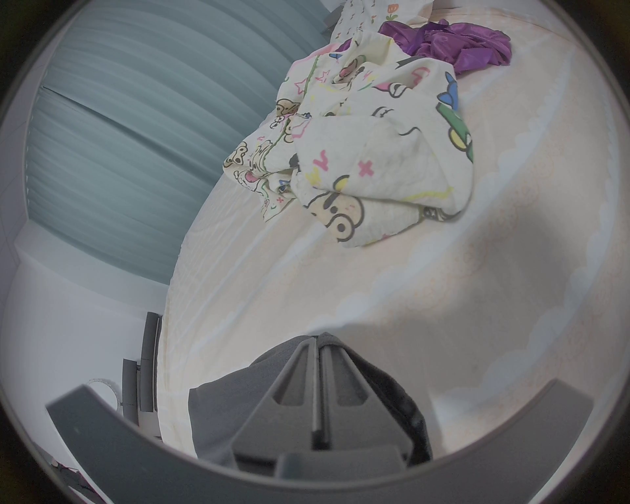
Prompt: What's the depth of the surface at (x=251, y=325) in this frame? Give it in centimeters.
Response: 17.2

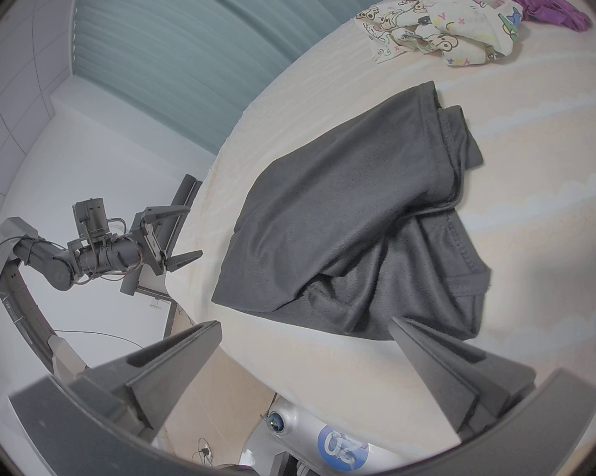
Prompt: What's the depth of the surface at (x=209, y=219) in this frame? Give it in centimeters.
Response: 53.7

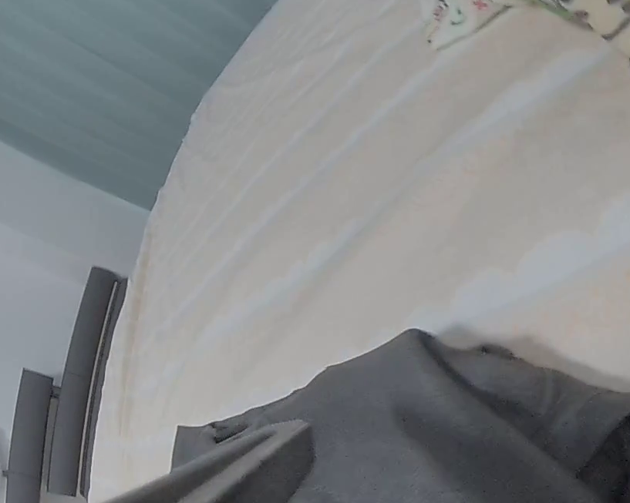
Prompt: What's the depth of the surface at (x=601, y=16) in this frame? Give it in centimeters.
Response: 8.3

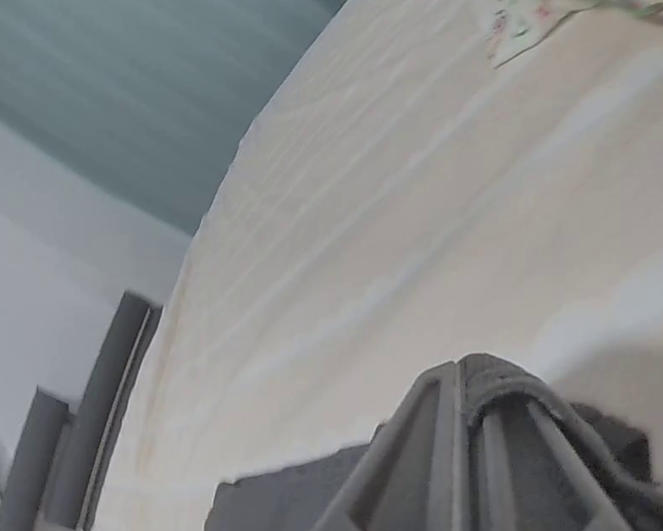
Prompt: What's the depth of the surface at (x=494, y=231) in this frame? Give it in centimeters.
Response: 17.2

